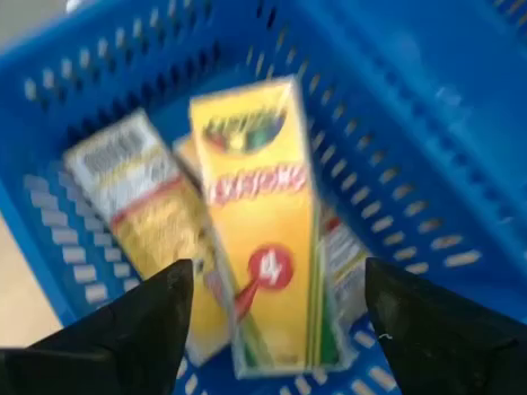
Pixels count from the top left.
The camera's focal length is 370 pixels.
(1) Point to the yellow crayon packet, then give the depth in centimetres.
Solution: [262, 226], 12.0 cm
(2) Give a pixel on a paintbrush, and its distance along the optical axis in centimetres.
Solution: The camera can't see the paintbrush from here.
